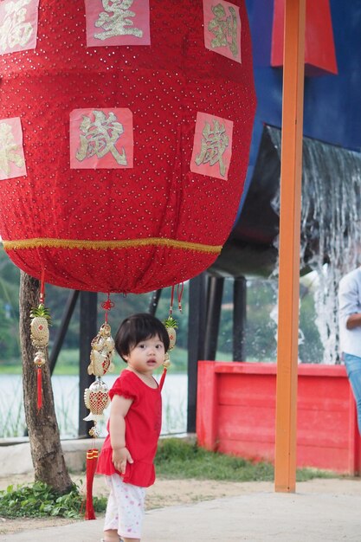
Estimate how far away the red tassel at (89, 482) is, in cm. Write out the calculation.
Edges: (92, 448), (89, 520)
Physical span ≈ 26.9 cm
Span in pixels = √((92 - 89)² + (520 - 448)²) = 72 px
Focal length ≈ 1460 px
Depth = focal length × physical span / span in pixels = 1460 × 26.9 / 72 = 545.5 cm
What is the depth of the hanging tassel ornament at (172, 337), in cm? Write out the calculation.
Edges: (179, 284), (161, 391)
Physical span ≈ 39.8 cm
Span in pixels = √((179 - 161)² + (391 - 284)²) = 109 px
Depth = focal length × physical span / span in pixels = 1460 × 39.8 / 109 = 533.1 cm
